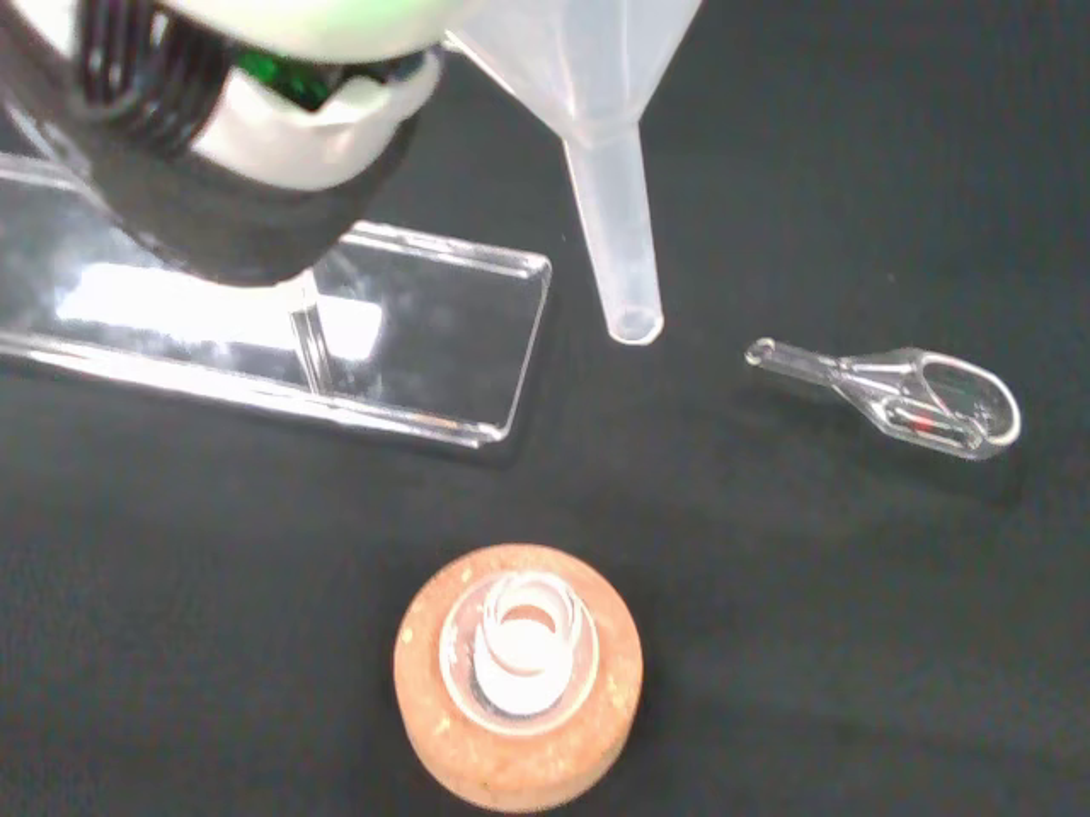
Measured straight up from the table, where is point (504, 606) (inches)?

1.9 in

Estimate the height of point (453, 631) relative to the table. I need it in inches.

1.2 in

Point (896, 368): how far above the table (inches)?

0.9 in

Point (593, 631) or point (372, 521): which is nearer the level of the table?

point (372, 521)

